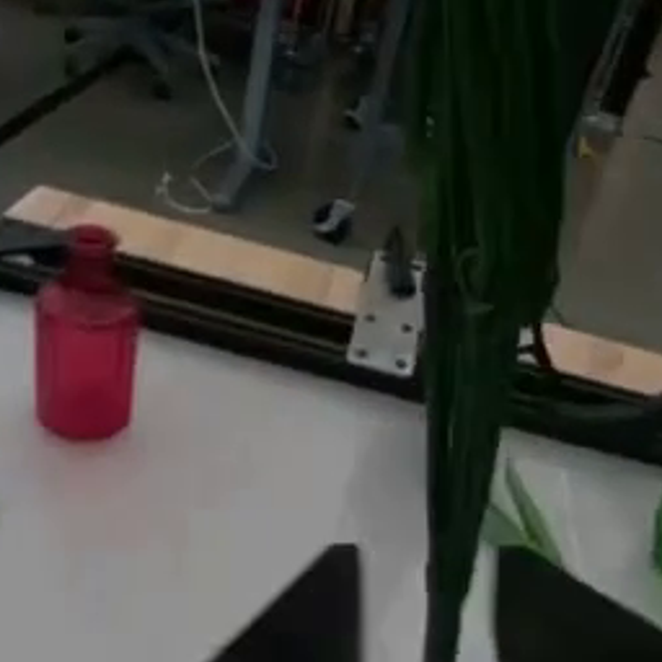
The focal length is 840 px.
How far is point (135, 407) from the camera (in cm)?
56.2
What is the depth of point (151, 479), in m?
0.514
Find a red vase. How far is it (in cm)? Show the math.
Pixel: (86, 347)
Edges: (87, 226), (87, 440)
Apparent span = 440 - 226 = 214 px
True span ≈ 13.0 cm
Distance from the camera = focal length · true span / apparent span = 840 · 13.0 / 214 = 51.0 cm
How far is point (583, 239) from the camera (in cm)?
312.9
